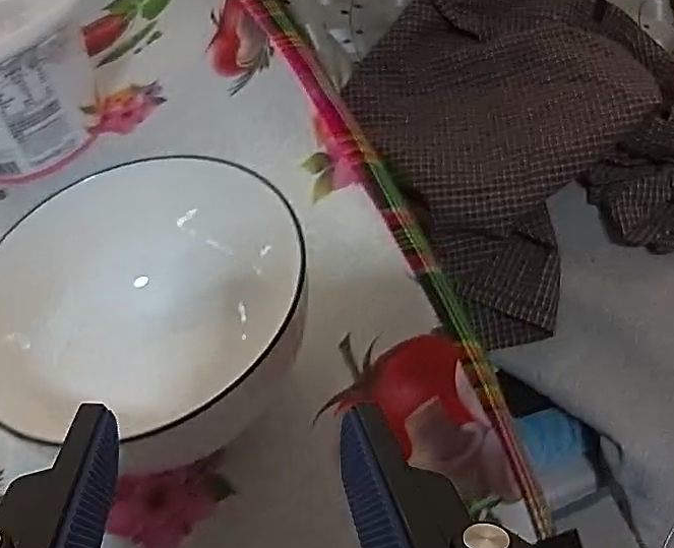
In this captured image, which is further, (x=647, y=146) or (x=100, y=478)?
(x=647, y=146)

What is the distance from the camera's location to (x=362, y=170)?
273 mm

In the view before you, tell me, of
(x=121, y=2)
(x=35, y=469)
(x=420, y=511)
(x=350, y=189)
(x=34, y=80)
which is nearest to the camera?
(x=420, y=511)

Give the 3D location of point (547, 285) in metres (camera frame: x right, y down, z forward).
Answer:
(0.174, 0.010, 0.495)

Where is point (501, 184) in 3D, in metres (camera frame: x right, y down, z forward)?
(0.135, -0.071, 0.494)

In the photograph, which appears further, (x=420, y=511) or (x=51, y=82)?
(x=51, y=82)

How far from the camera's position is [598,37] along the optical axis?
0.51 meters

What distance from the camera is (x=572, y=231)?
0.52m

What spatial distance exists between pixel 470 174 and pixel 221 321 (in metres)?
0.34

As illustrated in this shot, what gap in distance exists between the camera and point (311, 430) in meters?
0.21

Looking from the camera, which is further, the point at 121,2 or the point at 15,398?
the point at 121,2

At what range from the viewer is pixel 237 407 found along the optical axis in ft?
0.53

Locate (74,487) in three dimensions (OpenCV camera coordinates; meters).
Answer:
(-0.039, 0.033, 0.086)

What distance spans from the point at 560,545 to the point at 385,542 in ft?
0.38

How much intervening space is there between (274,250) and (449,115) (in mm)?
387

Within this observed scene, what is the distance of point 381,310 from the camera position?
237 millimetres

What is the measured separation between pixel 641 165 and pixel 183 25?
1.284ft

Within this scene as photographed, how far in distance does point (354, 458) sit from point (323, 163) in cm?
19.0

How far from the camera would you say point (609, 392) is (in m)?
0.46

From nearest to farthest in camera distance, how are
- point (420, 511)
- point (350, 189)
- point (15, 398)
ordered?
point (420, 511)
point (15, 398)
point (350, 189)

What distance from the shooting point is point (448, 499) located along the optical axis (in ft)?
0.30

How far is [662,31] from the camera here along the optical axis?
25.67 inches

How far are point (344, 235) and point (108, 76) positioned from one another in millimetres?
249
